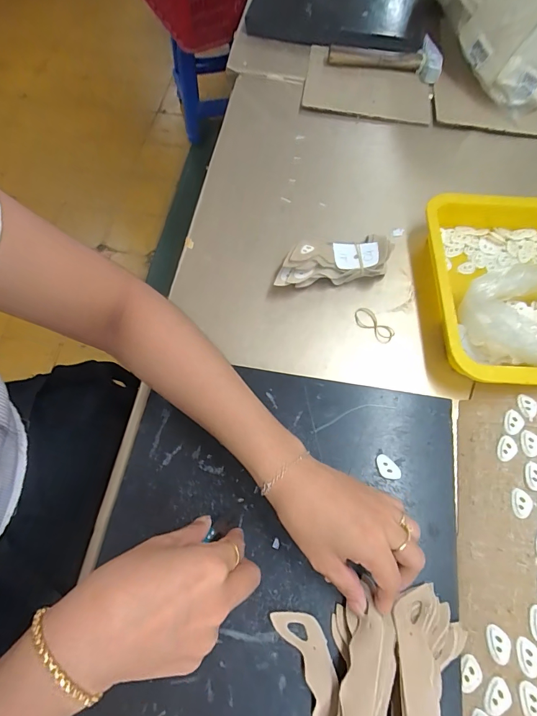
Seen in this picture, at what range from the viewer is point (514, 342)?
36.4 centimetres

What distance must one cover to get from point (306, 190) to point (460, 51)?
1.252 ft

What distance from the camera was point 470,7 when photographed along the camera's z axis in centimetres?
60.2

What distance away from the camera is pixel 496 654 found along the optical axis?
28.2 cm

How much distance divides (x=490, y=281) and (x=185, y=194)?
131.7cm

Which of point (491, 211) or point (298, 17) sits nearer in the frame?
point (491, 211)

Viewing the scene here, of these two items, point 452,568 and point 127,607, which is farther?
point 452,568

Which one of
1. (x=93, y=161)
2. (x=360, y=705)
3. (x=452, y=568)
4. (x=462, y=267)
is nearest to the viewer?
(x=360, y=705)

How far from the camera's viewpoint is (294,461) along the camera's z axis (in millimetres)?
279

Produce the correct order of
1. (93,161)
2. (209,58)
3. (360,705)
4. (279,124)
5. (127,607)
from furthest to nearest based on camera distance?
(93,161), (209,58), (279,124), (360,705), (127,607)

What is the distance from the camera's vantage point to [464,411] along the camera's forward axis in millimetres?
385

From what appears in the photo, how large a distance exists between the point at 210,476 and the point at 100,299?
0.582 feet

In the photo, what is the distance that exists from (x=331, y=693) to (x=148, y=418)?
270 mm

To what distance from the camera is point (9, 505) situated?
0.32 metres

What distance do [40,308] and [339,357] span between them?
28.3 centimetres

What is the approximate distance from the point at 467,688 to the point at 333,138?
0.67 metres

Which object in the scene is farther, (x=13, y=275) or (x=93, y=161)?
(x=93, y=161)

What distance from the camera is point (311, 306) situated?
0.45m

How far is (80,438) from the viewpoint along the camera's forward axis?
1.308 feet

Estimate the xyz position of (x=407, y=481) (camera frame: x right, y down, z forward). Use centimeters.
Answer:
(13.0, 11.5, 33.3)

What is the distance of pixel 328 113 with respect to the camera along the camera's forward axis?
0.60 metres

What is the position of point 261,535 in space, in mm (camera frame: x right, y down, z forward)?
(-6, 156, 314)

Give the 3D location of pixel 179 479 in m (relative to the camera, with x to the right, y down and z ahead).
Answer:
(-0.081, 0.112, 0.335)
